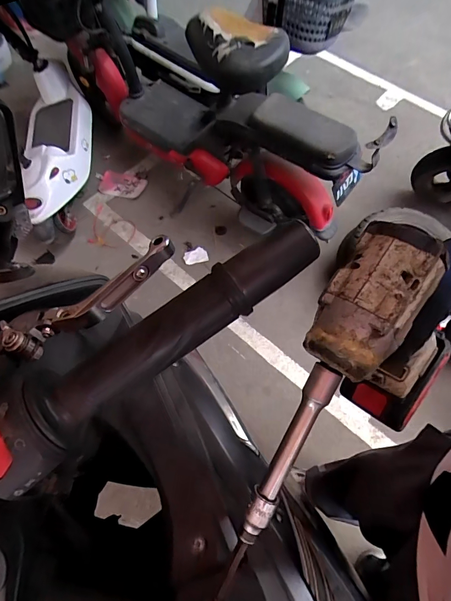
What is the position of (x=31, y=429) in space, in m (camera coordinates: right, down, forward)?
(-0.098, 0.065, 0.182)

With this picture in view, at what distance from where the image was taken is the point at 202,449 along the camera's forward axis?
38.8cm

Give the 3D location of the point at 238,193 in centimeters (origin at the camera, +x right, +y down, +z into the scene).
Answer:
(4.5, -37.5, 126.5)

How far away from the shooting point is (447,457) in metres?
0.382

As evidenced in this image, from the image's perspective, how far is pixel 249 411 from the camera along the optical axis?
112.0 cm

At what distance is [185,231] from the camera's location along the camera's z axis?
1382mm

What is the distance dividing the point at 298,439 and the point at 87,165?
1226 millimetres

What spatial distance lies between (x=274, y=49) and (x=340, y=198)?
0.409 metres

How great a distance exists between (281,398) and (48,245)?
92.4 centimetres

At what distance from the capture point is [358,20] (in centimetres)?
134.5

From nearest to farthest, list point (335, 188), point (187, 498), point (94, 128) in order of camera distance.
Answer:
point (187, 498)
point (335, 188)
point (94, 128)

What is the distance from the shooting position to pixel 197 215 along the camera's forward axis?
1.443 m

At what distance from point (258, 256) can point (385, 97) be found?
1.711 meters

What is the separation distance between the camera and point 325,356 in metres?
0.252

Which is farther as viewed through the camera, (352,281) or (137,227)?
(137,227)

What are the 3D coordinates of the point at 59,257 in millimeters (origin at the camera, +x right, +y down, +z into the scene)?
(-571, -149, 1243)

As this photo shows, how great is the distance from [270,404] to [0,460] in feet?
3.406

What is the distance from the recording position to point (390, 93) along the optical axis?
1.523 metres

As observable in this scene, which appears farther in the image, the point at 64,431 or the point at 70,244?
the point at 70,244

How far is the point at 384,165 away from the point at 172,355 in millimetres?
1575

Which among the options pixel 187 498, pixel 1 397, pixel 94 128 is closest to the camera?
pixel 1 397

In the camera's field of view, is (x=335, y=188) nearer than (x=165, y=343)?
No

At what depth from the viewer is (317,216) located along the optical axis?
115.6 centimetres
